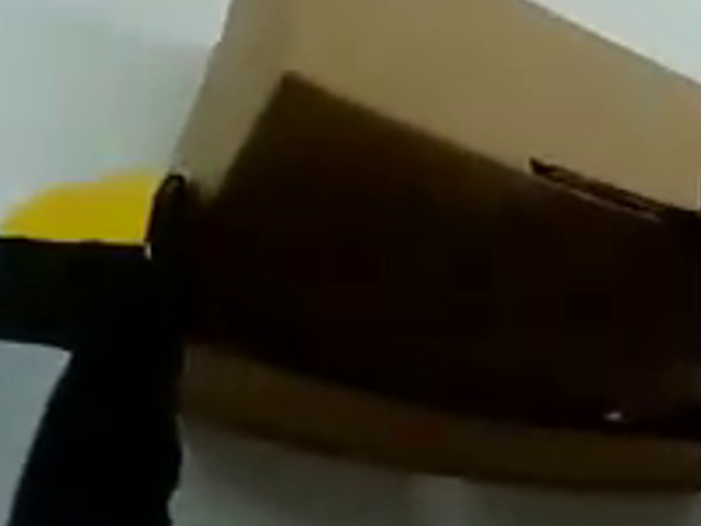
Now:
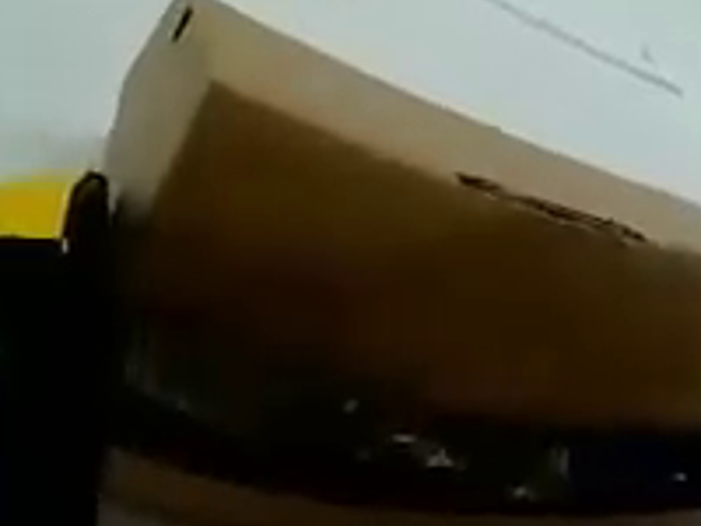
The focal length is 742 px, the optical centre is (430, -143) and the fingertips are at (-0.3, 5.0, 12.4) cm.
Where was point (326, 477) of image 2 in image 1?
[404, 396]
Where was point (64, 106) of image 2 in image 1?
[174, 12]
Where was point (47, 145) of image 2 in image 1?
[152, 56]
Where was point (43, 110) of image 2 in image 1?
[150, 21]
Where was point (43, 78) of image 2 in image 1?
out of view
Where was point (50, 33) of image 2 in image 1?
out of view
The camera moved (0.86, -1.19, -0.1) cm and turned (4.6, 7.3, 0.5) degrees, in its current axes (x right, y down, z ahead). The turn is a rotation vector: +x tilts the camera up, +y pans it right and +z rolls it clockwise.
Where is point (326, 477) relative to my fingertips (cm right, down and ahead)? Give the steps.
In image 1: (404, 396)
Lens distortion: too large to triangulate
Depth by eye ≈ 13.4 cm
Right of the camera ≈ -2.6 cm
Down from the camera ≈ 15.3 cm
From the fingertips = (right, down, depth) - fingertips = (-2.6, 15.3, 13.4) - (-0.3, 5.0, 12.4) = (-2.3, 10.3, 1.0) cm
Would the fingertips close on that exact spot? no
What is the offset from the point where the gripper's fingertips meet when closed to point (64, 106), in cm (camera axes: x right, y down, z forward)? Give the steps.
In image 1: (174, 12)
Lens distortion: too large to triangulate
Depth by eye ≈ 26.2 cm
Right of the camera ≈ -14.8 cm
Down from the camera ≈ 10.1 cm
From the fingertips = (right, down, depth) - fingertips = (-14.8, 10.1, 26.2) - (-0.3, 5.0, 12.4) = (-14.5, 5.1, 13.8) cm
Would the fingertips close on that exact spot? no
